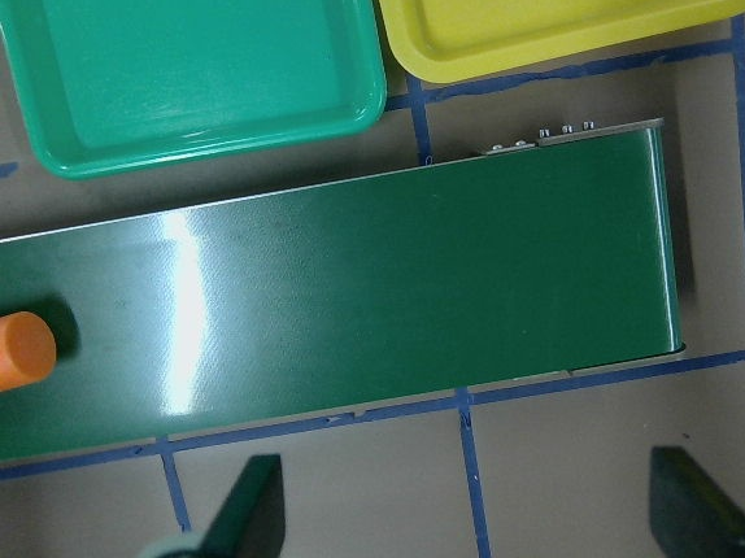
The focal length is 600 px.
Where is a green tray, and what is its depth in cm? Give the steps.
Position in the image: (171, 48)
Edge pixels: (9, 56), (379, 56)
Apparent size = 379 - 9 = 370 px
Actual size: about 25.3 cm
Depth = focal length * actual size / apparent size = 600 * 25.3 / 370 = 41.0 cm
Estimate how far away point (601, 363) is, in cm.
40.1
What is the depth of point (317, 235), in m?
0.386
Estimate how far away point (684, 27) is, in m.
0.404
